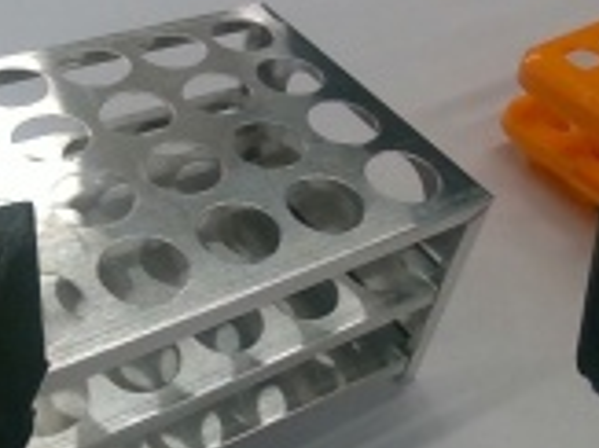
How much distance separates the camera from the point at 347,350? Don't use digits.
Twenty-two centimetres
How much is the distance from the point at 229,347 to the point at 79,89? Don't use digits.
Eight centimetres
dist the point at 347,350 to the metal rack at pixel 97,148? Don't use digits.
Nine centimetres
